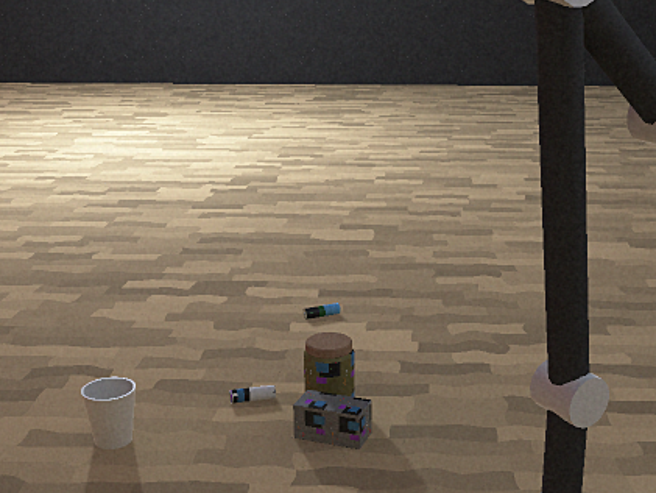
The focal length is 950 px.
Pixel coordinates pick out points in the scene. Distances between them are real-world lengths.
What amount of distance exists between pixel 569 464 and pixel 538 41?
482 millimetres

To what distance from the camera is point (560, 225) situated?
3.230ft

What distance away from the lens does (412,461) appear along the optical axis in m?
1.303

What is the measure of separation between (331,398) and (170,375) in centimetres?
34.1

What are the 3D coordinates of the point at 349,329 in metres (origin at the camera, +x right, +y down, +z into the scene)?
(0.040, 0.155, 1.758)

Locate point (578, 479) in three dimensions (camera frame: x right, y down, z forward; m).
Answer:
(0.294, 0.273, 1.094)

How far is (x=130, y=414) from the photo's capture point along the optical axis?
1350mm

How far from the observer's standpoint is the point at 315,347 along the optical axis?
1.420 metres

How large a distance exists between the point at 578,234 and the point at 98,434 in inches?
29.08

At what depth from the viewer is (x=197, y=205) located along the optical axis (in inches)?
103.37

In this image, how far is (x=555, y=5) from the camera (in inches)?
35.60

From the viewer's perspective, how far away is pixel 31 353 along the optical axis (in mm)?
1680

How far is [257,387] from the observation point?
148.5 centimetres

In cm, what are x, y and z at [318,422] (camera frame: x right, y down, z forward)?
(-1.3, 25.0, 134.7)

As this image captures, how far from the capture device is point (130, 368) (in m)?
1.610
